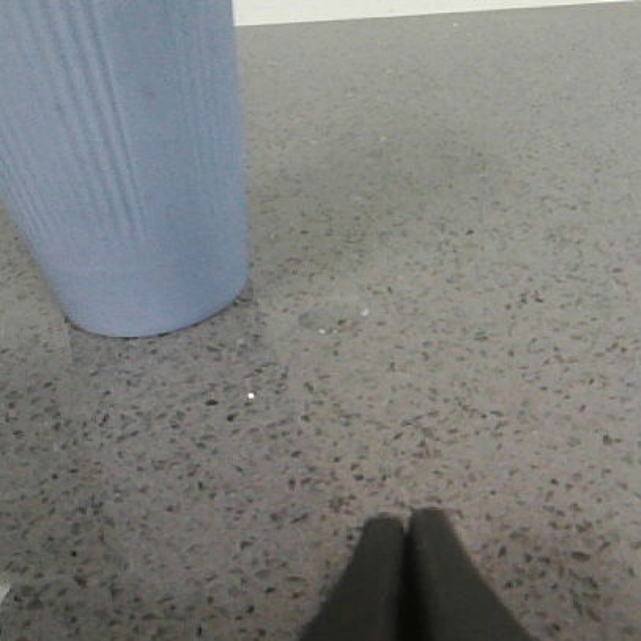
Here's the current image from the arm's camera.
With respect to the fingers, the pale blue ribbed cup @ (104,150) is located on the left.
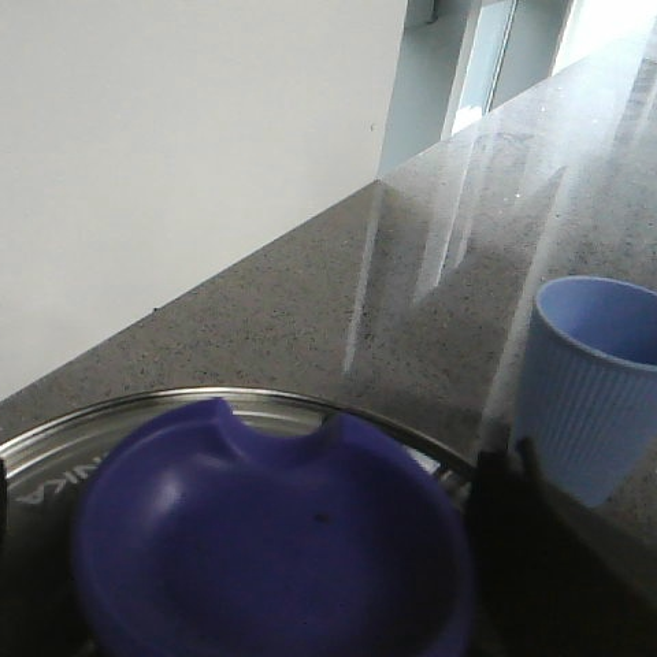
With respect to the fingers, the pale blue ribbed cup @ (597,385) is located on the right.
